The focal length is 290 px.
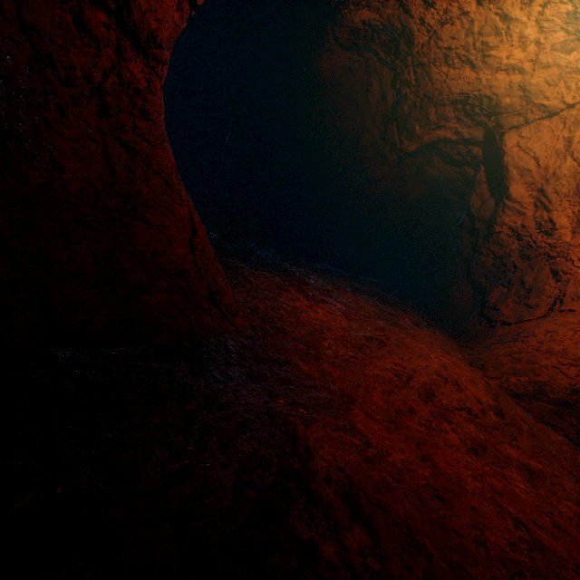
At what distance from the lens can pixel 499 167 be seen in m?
5.93

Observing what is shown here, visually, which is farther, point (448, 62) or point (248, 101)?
point (248, 101)

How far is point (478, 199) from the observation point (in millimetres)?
6418

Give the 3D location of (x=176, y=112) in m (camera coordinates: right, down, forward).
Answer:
(-2.64, -4.10, 6.72)

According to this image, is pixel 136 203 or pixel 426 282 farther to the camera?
pixel 426 282

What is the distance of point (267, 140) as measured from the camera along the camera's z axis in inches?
280

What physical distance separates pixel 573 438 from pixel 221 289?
3.55 meters

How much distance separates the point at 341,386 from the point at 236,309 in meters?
0.98

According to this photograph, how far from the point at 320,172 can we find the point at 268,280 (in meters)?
4.74

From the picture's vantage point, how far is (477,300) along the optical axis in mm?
6012

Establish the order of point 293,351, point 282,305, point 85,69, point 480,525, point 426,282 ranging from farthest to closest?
point 426,282 → point 282,305 → point 293,351 → point 85,69 → point 480,525

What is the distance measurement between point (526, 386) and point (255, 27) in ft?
26.4

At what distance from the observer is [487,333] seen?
476 cm

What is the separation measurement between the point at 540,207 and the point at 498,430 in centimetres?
449

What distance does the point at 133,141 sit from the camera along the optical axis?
1.99m

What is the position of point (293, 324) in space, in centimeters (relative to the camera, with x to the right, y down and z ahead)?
(3, 33, 277)

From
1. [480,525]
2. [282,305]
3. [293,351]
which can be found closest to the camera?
[480,525]

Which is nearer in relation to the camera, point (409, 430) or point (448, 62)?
point (409, 430)

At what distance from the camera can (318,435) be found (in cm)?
140

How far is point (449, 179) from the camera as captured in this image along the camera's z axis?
22.6 ft

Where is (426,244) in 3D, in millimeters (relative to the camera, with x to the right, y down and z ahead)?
(3698, -1241, 7863)

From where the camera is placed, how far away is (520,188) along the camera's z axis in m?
5.25

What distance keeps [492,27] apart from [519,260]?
3.67m
